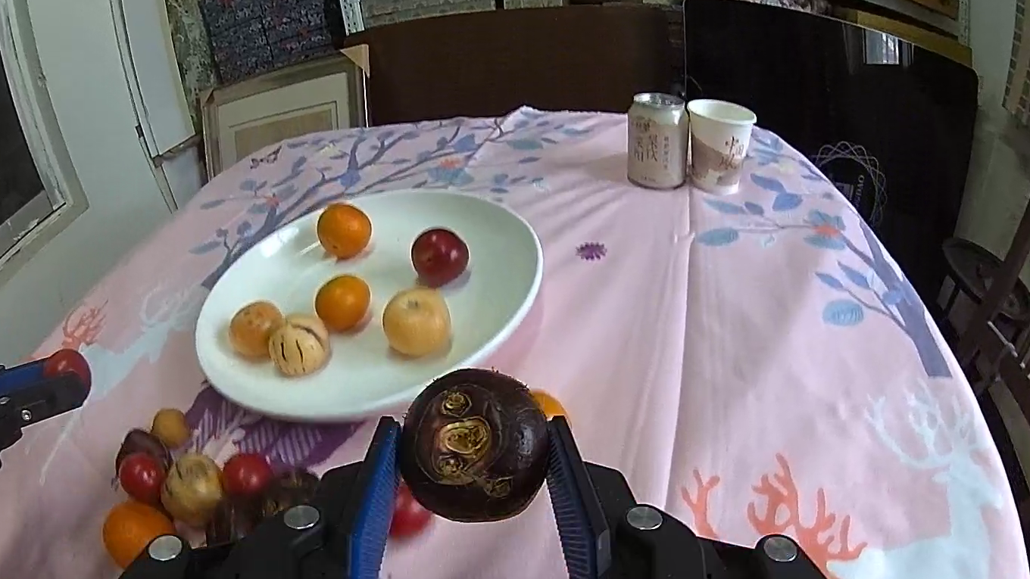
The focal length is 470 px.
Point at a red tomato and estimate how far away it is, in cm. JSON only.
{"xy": [440, 256], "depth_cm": 32.2}
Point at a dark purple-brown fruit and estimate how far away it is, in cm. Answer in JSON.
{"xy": [473, 440], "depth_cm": 10.7}
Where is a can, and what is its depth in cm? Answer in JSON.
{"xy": [659, 136], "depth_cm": 40.8}
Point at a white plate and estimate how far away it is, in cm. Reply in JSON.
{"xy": [364, 378], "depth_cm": 28.0}
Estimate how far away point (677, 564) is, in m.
0.061
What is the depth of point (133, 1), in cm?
92.1
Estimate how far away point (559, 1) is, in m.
1.034
